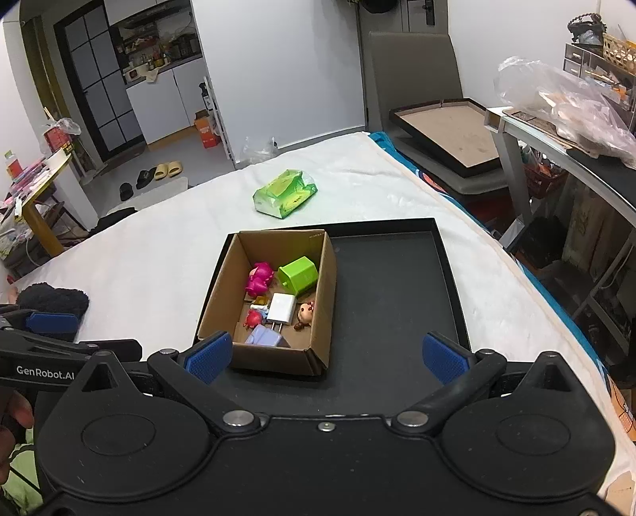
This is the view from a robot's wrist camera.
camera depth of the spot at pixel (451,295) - 16.9 in
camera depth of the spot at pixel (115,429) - 1.7 in
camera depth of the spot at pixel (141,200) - 65.3 in
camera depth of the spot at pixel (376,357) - 15.6 in
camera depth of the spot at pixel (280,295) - 17.6 in
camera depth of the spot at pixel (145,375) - 3.0 in
